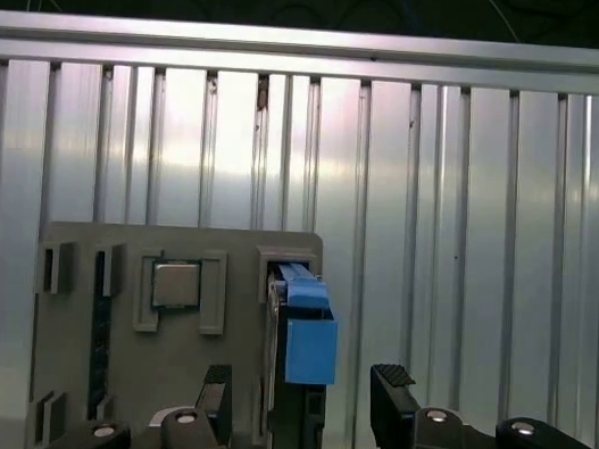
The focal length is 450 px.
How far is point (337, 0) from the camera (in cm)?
120.0
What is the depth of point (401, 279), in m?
0.350
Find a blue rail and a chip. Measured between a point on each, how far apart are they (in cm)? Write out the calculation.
Blue rail: at (308, 339), depth ≈ 18.5 cm
Chip: at (175, 285), depth ≈ 32.5 cm
Difference across the image ≈ 8.5 cm
Depth difference = 32.5 - 18.5 = 14.0 cm
Straight-line distance = √(difference across the image² + depth difference²) = √(8.5² + 14.0²) = 16.4 cm
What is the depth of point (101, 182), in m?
0.347
